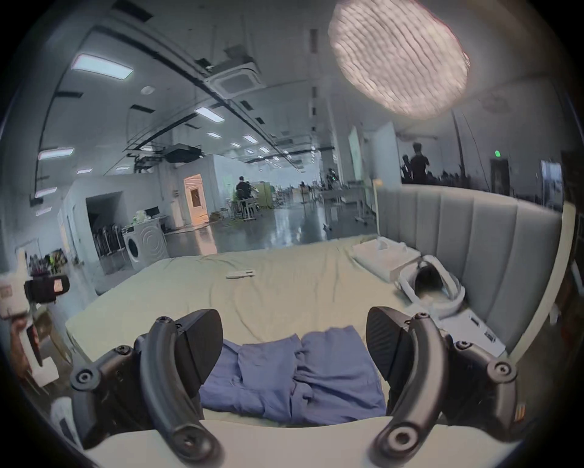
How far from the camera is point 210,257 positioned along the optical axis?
123.1 cm

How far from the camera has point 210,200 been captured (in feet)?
22.79

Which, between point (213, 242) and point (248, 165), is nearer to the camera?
point (213, 242)

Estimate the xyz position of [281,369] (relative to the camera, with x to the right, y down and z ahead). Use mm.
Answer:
(-27, 333, 346)

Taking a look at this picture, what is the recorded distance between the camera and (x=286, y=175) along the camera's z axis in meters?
7.42

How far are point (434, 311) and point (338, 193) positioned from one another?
313.7 cm

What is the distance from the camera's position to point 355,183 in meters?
3.56

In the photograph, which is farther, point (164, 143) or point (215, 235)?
point (164, 143)

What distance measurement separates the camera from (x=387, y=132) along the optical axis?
90.15 inches

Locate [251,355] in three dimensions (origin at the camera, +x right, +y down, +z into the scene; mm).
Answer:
(-111, 331, 394)

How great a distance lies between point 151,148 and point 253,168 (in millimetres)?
4855

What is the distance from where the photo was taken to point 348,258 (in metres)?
0.90

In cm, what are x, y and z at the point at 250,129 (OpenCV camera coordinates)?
(-181.2, -453.9, 651.8)

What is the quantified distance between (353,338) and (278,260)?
69.4 centimetres

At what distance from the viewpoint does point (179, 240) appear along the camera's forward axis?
4.65 m

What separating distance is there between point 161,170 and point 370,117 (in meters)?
9.05

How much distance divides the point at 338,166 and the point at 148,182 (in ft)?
26.50

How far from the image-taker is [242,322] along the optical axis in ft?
1.74

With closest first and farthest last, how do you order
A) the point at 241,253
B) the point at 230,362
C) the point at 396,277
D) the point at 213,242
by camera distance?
the point at 230,362
the point at 396,277
the point at 241,253
the point at 213,242

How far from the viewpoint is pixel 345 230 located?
123.00 inches

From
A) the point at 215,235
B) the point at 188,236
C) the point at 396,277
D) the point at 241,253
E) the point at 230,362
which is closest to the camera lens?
the point at 230,362

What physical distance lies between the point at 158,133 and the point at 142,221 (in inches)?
160.99

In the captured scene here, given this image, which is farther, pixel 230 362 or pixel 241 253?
pixel 241 253
